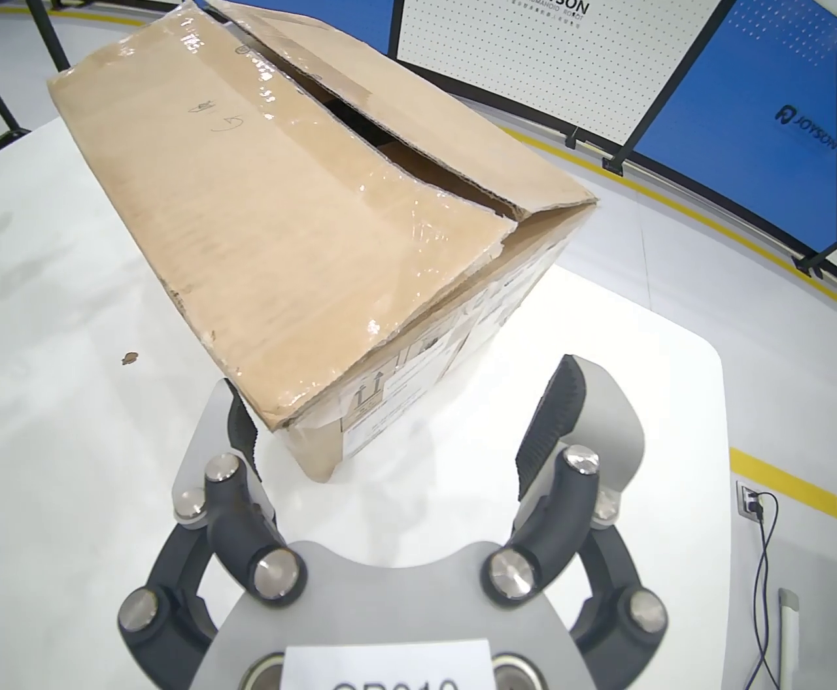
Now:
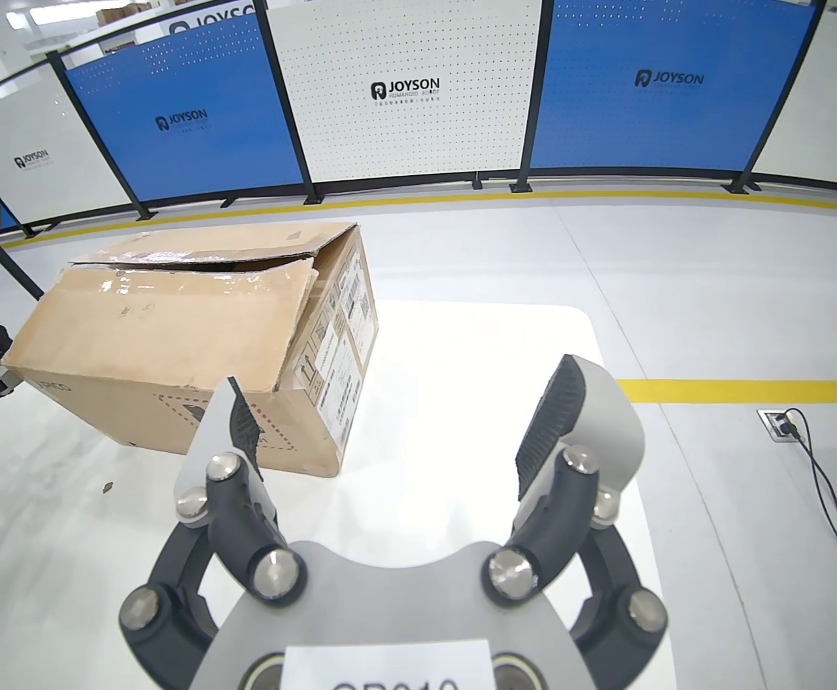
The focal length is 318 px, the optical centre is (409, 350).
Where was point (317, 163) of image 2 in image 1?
[412, 38]
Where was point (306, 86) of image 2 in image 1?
out of view
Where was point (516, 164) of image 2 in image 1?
[621, 140]
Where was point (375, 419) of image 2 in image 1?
[490, 394]
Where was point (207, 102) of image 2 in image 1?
out of view
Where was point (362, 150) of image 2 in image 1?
[466, 46]
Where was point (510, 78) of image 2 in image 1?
[663, 43]
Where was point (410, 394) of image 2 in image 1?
[533, 378]
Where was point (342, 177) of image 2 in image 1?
[433, 67]
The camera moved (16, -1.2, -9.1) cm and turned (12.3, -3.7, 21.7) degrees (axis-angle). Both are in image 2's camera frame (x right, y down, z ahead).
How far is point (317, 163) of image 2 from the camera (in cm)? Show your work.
Same point in image 1: (412, 38)
Lens distortion: too large to triangulate
Depth ≈ 214.0 cm
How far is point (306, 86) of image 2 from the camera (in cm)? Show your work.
Same point in image 1: out of view, so can't triangulate
Depth ≈ 178.9 cm
